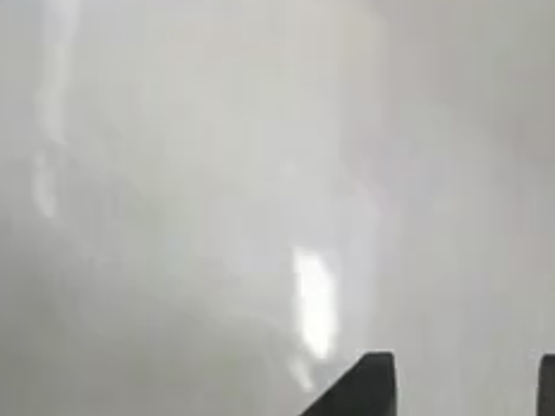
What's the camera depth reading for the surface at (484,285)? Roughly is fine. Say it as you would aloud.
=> twenty-three centimetres
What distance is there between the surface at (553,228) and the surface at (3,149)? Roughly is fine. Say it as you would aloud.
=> sixteen centimetres
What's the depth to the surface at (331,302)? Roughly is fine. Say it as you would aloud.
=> twenty-two centimetres
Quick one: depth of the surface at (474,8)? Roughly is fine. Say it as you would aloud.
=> twenty-four centimetres
